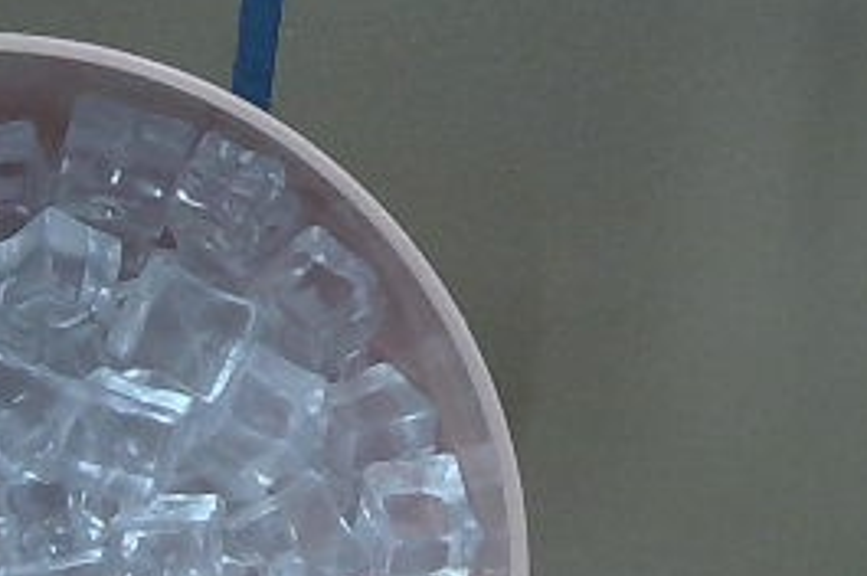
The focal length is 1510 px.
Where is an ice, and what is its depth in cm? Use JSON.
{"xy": [119, 162], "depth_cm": 31.5}
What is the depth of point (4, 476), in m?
0.321
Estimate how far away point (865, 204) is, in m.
0.384
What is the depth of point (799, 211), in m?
0.383
